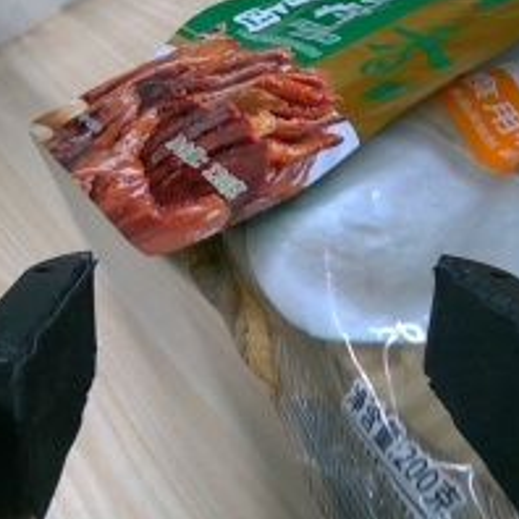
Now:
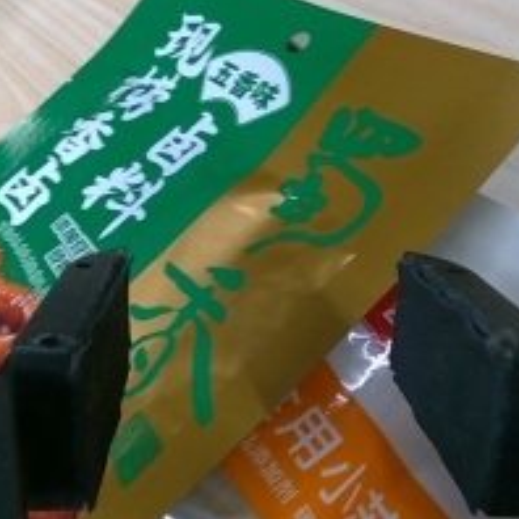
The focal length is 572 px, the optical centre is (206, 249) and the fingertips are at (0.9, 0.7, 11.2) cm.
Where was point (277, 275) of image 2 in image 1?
[485, 21]
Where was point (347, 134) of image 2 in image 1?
out of view
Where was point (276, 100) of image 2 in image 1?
out of view
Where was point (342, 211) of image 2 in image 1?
out of view
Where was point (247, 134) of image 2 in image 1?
out of view
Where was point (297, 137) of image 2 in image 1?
out of view
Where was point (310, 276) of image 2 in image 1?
[513, 15]
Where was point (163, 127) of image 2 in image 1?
out of view
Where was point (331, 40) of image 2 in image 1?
out of view
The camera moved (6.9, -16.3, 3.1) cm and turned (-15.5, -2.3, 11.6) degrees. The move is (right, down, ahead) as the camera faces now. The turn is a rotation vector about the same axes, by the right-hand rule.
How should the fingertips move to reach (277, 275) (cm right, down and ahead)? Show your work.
Same point in image 1: (485, 21)
Lens distortion: small
Corrected for the turn = (485, 21) rotated by (15.5, 2.3, -11.6) degrees = (489, -263)
Parallax in y = -263 − 275 = -538 px
Pixels from centre = -263 − 249 = -512 px
Depth = (focal length × move down − pixels from centre × move ahead) ÷ parallax = (572 × (-16.3) − (-512) × 3.1) ÷ (-538) = (-9323.6 − (-1587.2)) ÷ (-538) = -7736.4 ÷ (-538) = 14.4 cm
Right of the camera = (x − centre x) × depth ÷ focal length = (277 − 206) × 14.4 ÷ 572 = 1.8 cm
Down from the camera = (y − centre y) × depth ÷ focal length = (275 − 249) × 14.4 ÷ 572 = 0.7 cm
From the fingertips = (right, down, depth) − fingertips = (1.8, 0.7, 14.4) − (0.9, 0.7, 11.2) = (0.9, 0.0, 3.2) cm
Is that point where the fingertips would close? no
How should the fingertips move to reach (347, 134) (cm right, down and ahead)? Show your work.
Same point in image 1: out of view, so can't triangulate
Depth by eye ≈ 15.1 cm
Right of the camera = (x − centre x) × depth ÷ focal length = (347 − 206) × 15.1 ÷ 572 = 3.7 cm
Down from the camera = (y − centre y) × depth ÷ focal length = (134 − 249) × 15.1 ÷ 572 = -3.0 cm
From the fingertips = (right, down, depth) − fingertips = (3.7, -3.0, 15.1) − (0.9, 0.7, 11.2) = (2.8, -3.7, 3.9) cm
Is that point where the fingertips would close? no
